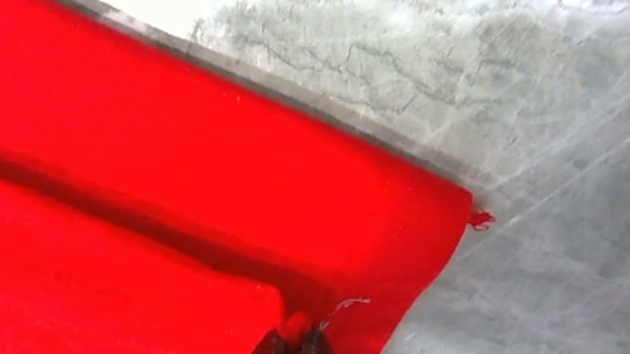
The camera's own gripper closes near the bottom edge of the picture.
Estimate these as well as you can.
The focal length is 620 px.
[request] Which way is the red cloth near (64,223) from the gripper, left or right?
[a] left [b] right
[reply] [a] left
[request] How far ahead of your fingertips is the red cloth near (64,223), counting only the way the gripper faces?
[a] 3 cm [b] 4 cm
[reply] [a] 3 cm
